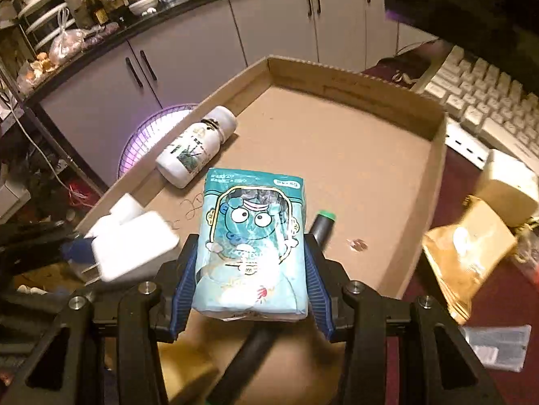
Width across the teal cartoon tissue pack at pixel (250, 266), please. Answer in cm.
5 cm
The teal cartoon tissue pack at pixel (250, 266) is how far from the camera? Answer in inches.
4 in
